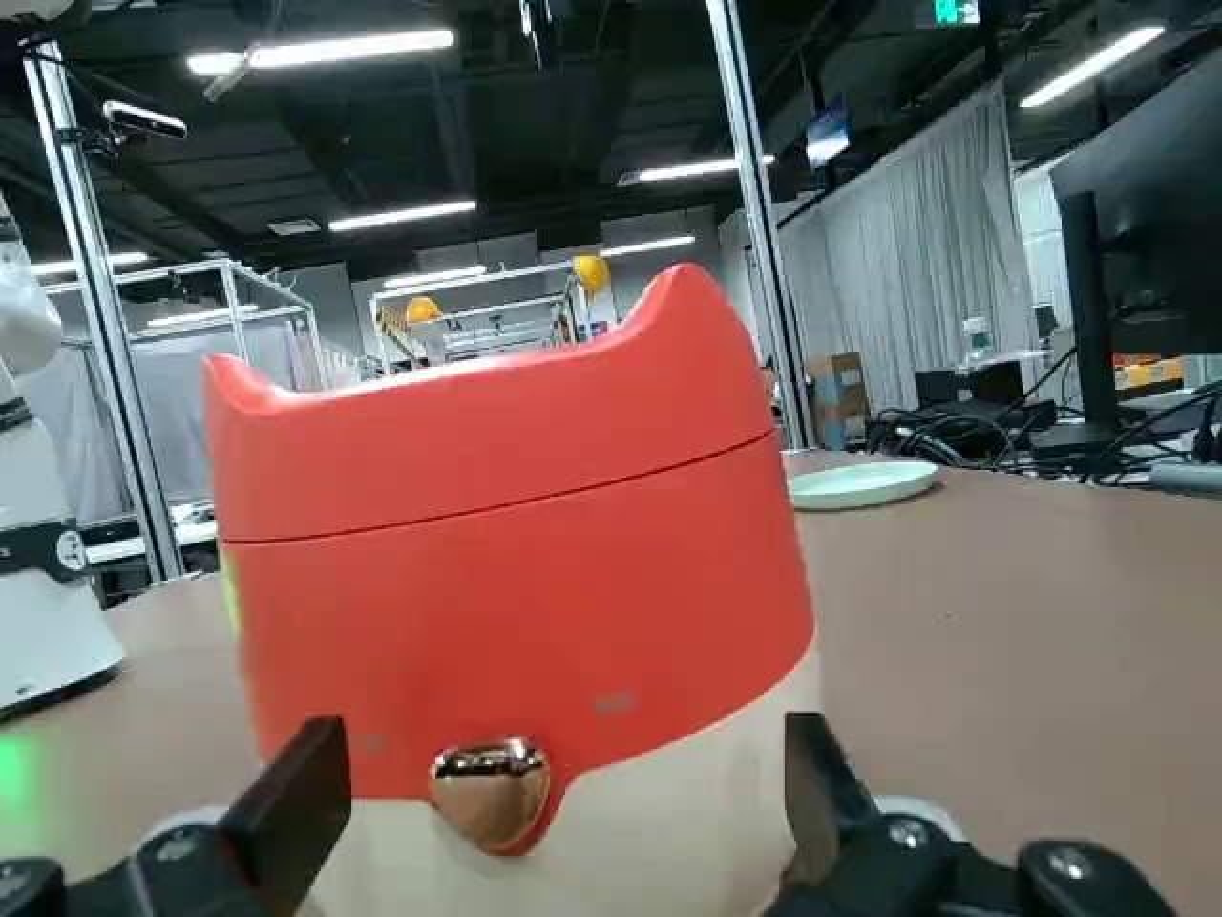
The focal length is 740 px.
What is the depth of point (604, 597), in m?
0.162
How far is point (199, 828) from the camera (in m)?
0.102
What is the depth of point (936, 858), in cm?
9.1
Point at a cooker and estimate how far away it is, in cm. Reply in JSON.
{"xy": [556, 652], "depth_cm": 16.0}
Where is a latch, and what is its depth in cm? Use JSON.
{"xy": [491, 788], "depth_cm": 15.6}
